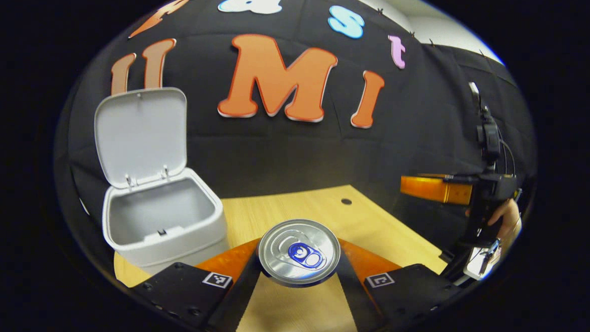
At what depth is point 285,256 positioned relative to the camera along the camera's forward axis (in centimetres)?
10.4

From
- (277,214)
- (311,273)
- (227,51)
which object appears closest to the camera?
(311,273)

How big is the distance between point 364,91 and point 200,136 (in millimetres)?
681

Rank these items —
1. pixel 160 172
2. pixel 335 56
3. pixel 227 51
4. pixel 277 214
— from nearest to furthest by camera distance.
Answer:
pixel 160 172 < pixel 227 51 < pixel 335 56 < pixel 277 214

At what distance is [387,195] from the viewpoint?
1.04 m

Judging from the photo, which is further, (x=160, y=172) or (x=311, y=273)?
(x=160, y=172)

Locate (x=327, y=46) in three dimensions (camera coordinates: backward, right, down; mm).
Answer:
(-414, 114, -485)

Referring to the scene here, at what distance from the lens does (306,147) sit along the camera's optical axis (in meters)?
0.66

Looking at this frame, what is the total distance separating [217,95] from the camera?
1.331 ft

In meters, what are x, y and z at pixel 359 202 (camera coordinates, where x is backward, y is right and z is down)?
(-0.764, 0.331, 0.217)

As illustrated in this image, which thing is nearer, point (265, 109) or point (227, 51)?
point (227, 51)

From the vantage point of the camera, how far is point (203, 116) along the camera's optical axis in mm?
428

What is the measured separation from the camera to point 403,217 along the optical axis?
3.178ft

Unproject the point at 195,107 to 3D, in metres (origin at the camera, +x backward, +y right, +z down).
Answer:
(-0.399, -0.308, -0.203)

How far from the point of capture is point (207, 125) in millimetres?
453

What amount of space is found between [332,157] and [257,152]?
35.2 centimetres

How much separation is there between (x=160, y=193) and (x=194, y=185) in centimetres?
9.8

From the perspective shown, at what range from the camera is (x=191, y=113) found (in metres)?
0.41

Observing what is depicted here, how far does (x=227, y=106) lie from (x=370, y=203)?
2.668 feet

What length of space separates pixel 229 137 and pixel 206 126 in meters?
0.09

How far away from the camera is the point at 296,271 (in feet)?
0.31

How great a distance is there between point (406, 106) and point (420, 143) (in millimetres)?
311

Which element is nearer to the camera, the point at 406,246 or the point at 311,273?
the point at 311,273
